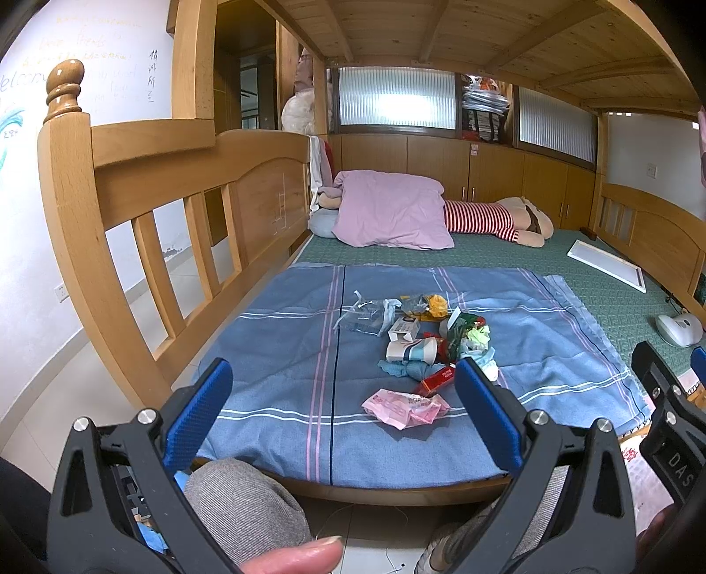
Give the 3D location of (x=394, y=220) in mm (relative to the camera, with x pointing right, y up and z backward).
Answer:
(209, 252, -1059)

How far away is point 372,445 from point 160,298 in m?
0.42

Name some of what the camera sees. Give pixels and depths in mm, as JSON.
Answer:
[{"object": "blue sheet", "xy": [274, 353], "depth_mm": 540}]

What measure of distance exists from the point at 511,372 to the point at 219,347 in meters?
0.63

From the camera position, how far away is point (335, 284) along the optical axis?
0.80 metres

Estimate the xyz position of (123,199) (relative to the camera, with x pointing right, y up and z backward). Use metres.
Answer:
(-0.320, 0.123, -0.285)

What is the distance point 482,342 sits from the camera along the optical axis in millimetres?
499

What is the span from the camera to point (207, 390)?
0.09 meters

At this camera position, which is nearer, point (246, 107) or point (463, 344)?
point (463, 344)

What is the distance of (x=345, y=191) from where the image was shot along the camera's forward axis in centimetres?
110.0

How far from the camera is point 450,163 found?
139.8 cm

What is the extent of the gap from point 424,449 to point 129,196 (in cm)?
58.4

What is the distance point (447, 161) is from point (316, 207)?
2.732ft

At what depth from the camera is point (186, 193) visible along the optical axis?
1.406 feet

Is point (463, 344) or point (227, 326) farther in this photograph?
point (227, 326)

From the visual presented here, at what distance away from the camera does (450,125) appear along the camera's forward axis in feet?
4.45

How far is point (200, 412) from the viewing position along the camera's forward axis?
8.1 cm
